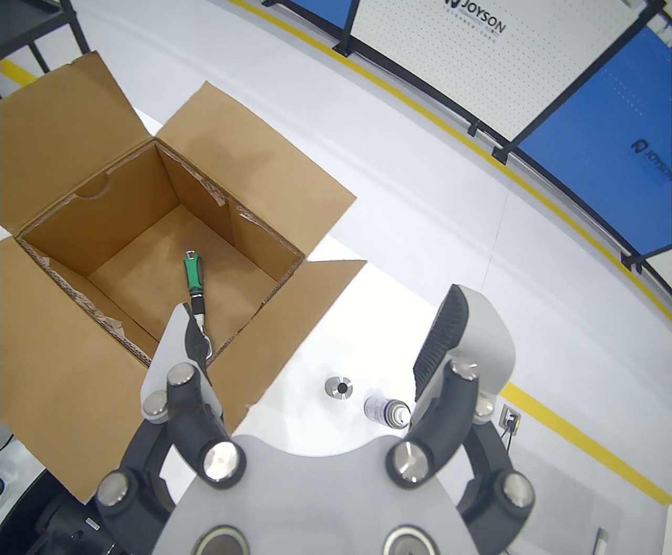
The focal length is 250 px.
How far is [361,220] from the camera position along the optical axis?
1.42 meters

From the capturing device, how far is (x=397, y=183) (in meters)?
1.60

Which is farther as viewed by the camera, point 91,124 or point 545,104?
point 545,104

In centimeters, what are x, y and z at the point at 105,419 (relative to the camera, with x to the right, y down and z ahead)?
(-21.2, 13.7, 24.4)

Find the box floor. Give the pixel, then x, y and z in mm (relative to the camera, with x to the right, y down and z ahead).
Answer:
(157, 273), at (-301, -8, 464)

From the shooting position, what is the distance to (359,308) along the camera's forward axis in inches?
20.94

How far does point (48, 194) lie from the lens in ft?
1.05

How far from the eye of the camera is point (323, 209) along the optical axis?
0.37 m

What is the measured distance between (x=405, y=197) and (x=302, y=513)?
5.546 feet

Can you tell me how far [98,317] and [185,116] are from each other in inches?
12.17

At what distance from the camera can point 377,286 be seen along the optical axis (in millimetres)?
558

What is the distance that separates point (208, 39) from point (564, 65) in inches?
93.06

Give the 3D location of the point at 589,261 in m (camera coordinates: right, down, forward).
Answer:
(2.031, -0.133, 1.777)

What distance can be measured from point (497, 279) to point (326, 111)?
155.9 cm

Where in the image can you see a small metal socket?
(341, 388)

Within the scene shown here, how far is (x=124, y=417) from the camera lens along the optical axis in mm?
251

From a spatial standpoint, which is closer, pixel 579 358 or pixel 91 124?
pixel 91 124

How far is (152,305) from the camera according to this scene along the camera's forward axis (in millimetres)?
444

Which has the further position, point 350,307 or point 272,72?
point 272,72

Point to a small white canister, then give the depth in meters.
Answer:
[386, 409], 0.408 meters
